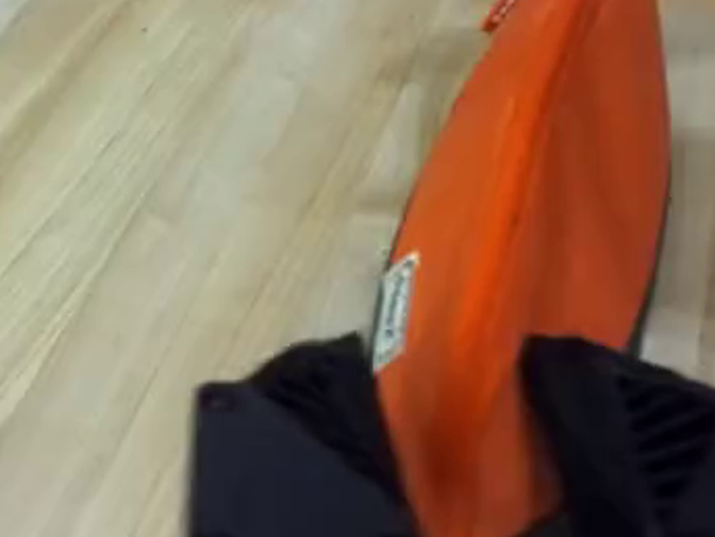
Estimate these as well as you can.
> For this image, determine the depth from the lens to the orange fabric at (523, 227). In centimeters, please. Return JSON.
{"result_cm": 20.0}
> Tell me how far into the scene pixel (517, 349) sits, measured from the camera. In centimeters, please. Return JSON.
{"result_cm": 19.3}
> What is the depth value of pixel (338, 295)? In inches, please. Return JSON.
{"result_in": 11.8}
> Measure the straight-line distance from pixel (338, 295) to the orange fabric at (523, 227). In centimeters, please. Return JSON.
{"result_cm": 11.3}
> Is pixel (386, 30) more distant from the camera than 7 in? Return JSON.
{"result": true}
